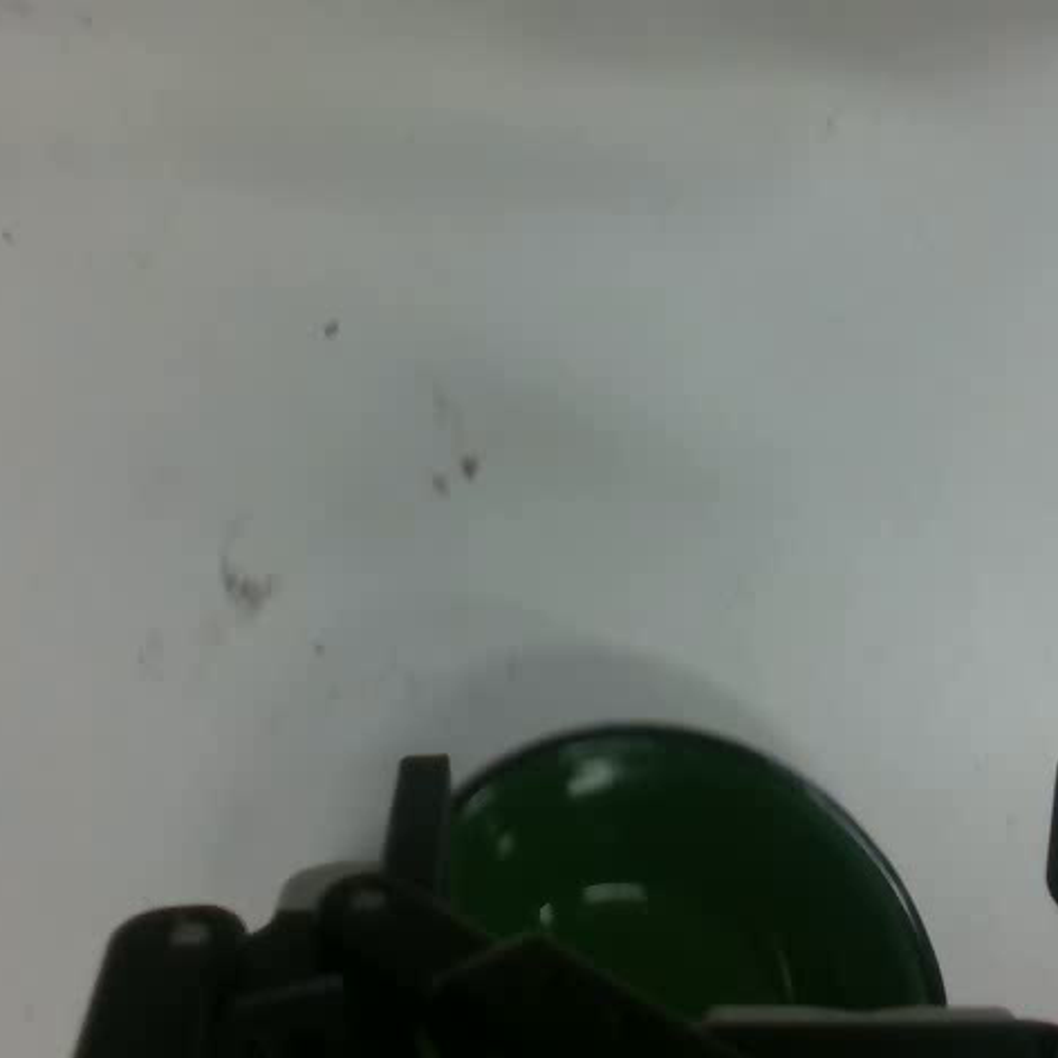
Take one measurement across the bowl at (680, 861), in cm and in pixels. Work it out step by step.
Physical size ~ 13.5 cm
Edges: (474, 780), (939, 971)
Apparent size = sqrt((939 - 474)**2 + (971 - 780)**2) = 503 px
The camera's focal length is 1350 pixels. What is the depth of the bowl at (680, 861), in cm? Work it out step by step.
Depth = focal length * physical size / apparent size = 1350 * 13.5 / 503 = 36.2 cm
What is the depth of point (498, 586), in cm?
42.8
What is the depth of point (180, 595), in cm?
42.7
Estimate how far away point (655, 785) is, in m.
0.384
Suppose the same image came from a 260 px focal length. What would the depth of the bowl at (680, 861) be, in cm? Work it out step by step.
Depth = focal length * physical size / apparent size = 260 * 13.5 / 503 = 7.0 cm
